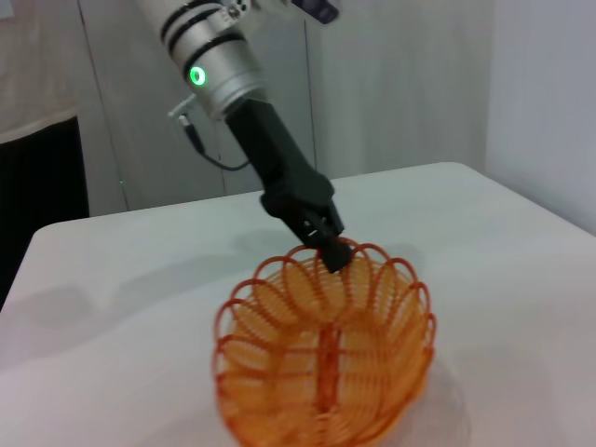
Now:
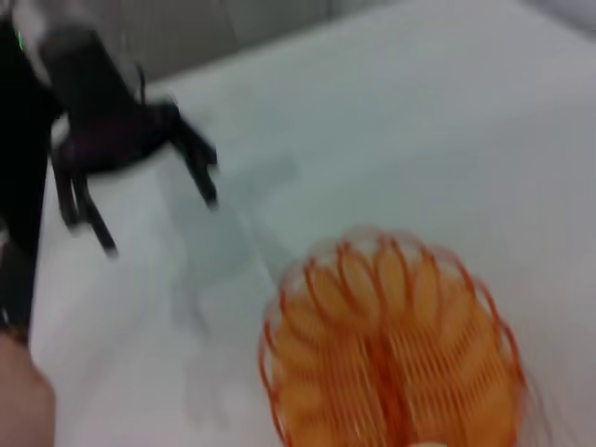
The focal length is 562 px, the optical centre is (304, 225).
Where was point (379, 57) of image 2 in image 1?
[366, 202]
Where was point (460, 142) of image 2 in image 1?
[440, 283]
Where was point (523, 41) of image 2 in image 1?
[502, 206]
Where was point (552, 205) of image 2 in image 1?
[532, 352]
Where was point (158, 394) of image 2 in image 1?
out of view
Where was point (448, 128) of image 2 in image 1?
[429, 269]
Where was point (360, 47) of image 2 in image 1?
[349, 192]
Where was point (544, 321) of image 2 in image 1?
out of view
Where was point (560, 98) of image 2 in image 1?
[537, 257]
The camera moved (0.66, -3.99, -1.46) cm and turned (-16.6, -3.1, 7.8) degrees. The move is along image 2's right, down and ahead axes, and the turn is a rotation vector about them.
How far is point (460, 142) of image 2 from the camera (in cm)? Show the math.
Same point in image 1: (440, 283)
Lens distortion: small
Without the rotation = (440, 283) rotated by (16.6, 3.1, -7.8) degrees = (471, 97)
Shift in y = 97 - 142 = -45 px
Pixels from centre = 97 - 225 = -128 px
Depth = (focal length * move down - pixels from centre * move ahead) / shift = (562 * (-3.99) - (-128) * (-1.46)) / (-45) = (-2242.38 - 186.88) / (-45) = -2429.26 / (-45) = 54.0 cm
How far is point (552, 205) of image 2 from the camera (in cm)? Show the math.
Same point in image 1: (532, 352)
Lens distortion: small
Without the rotation = (532, 352) rotated by (16.6, 3.1, -7.8) degrees = (569, 154)
Shift in y = 154 - 205 = -51 px
Pixels from centre = 154 - 225 = -71 px
Depth = (focal length * move down - pixels from centre * move ahead) / shift = (562 * (-3.99) - (-71) * (-1.46)) / (-51) = (-2242.38 - 103.66) / (-51) = -2346.04 / (-51) = 46.0 cm
